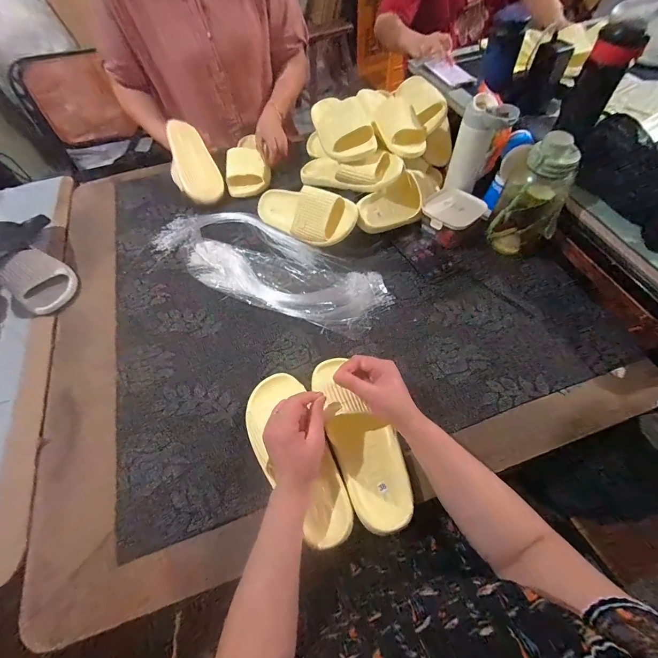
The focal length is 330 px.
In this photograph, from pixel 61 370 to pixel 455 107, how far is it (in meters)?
1.050

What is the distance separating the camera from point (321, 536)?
42.3cm

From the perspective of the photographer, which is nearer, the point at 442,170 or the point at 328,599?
the point at 328,599

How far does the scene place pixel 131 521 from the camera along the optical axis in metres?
0.446

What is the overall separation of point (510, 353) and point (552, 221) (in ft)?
0.975

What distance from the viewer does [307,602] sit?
0.418m

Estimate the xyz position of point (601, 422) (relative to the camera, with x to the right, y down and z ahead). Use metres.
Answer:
(0.428, 0.147, 0.522)

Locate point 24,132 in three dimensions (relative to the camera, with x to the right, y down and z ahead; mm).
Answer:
(-1678, -1082, 1835)

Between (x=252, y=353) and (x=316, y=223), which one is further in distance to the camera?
(x=316, y=223)

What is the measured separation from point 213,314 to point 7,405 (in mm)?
378

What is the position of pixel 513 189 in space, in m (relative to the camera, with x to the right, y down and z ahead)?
(0.362, -0.274, 0.651)

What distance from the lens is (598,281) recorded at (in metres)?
0.591

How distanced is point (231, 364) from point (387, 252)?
38.4 cm

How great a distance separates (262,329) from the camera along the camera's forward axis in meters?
0.607

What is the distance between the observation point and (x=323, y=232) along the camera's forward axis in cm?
67.0

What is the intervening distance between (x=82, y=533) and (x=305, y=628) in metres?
0.339

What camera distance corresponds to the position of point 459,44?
112.2cm

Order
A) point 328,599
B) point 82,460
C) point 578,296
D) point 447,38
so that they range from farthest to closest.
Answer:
point 447,38 > point 578,296 > point 82,460 > point 328,599

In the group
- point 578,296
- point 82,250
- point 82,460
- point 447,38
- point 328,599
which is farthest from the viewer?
point 447,38

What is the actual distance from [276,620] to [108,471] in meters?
0.349

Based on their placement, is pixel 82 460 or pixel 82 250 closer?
pixel 82 460

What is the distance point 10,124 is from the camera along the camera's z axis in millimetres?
1792

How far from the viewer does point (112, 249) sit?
751 millimetres
